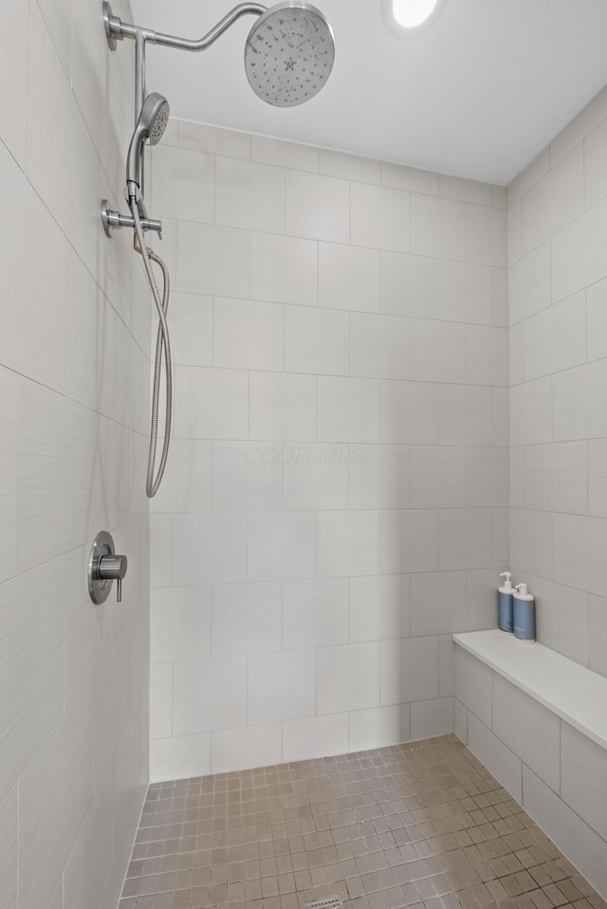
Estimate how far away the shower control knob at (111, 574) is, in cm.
80.8
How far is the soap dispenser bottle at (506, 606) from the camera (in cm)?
161.7
